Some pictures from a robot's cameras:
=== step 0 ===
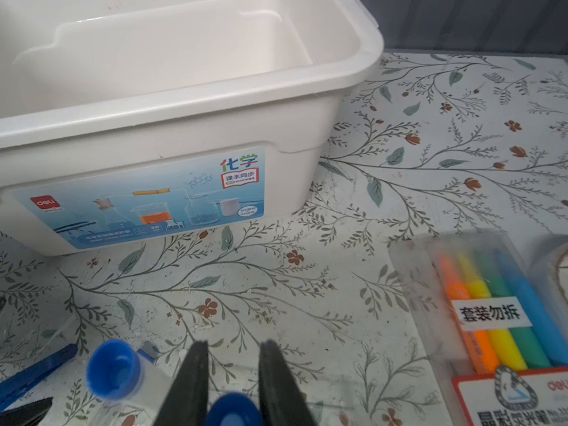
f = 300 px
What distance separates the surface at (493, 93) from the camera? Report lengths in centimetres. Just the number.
42.5
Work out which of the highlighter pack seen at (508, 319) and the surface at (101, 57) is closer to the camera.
highlighter pack seen at (508, 319)
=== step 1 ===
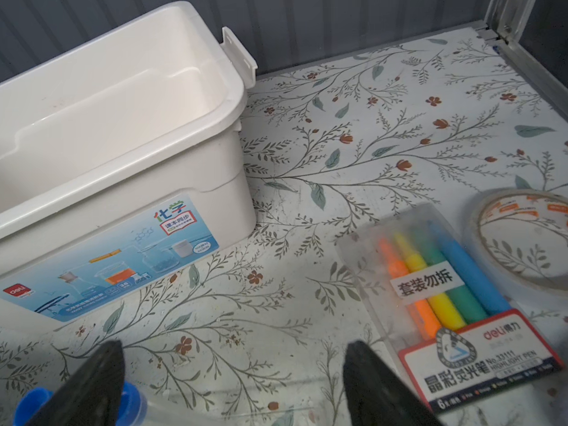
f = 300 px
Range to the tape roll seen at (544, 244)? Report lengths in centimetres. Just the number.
29.7
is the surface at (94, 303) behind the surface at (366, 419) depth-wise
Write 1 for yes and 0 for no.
1
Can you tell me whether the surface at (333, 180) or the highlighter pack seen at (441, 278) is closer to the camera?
highlighter pack seen at (441, 278)
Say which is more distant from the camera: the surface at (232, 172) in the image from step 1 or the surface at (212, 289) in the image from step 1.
surface at (212, 289) in the image from step 1
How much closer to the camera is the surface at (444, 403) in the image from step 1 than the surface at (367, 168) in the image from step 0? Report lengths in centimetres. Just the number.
12.2
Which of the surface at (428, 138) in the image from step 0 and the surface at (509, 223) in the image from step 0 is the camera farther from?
surface at (428, 138) in the image from step 0
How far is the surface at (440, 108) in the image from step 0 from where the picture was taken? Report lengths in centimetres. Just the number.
40.8
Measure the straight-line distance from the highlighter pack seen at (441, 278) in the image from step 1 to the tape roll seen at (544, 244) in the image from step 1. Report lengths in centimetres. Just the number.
9.7
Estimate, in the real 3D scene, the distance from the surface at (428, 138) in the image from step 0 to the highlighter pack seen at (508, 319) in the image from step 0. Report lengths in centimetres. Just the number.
19.5
